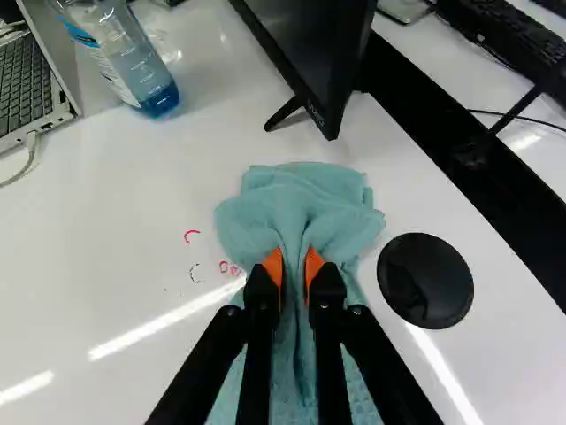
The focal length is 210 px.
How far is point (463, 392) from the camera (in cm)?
16.6
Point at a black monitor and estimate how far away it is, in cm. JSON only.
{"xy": [313, 39], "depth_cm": 16.4}
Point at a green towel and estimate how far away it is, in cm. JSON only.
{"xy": [295, 207], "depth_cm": 17.6}
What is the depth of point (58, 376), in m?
0.18
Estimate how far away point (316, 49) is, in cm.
16.6
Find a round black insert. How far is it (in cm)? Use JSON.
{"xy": [425, 281], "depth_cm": 19.8}
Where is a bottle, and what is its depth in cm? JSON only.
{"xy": [104, 26], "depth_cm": 19.3}
